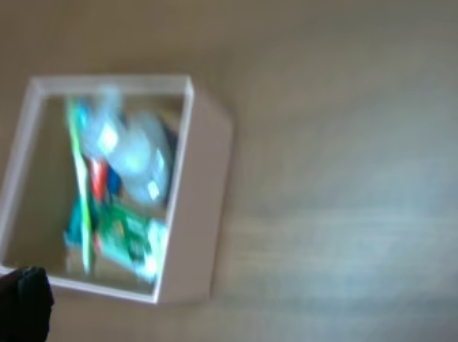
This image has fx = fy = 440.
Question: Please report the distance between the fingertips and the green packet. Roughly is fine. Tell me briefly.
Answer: It measures 39 centimetres.

